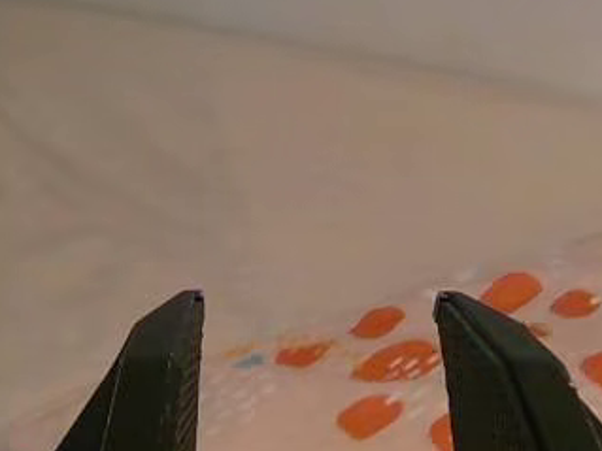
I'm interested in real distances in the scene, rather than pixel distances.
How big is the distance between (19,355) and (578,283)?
35.7 cm

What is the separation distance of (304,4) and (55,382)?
0.577m

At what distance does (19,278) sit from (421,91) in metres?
0.504

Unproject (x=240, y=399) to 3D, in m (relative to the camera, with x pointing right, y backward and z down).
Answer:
(-0.029, -0.361, 0.081)

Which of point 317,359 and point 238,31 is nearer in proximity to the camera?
point 317,359

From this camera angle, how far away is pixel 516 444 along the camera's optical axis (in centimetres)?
8.3

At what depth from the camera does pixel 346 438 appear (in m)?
0.331

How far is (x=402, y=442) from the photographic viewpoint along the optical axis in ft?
1.074

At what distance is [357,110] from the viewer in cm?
83.6

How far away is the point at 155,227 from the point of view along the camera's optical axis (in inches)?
25.56

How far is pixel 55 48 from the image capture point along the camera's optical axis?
89.2 centimetres

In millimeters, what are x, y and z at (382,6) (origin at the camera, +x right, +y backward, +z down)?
(93, -897, -253)

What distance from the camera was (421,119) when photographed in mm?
834

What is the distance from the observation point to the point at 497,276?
0.443 m

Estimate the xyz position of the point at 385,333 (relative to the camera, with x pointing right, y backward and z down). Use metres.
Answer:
(0.044, -0.404, 0.056)

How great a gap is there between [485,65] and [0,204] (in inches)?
22.22

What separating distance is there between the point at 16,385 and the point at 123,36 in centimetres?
55.0

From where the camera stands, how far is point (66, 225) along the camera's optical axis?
643 mm

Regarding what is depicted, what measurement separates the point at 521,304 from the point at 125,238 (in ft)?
1.120
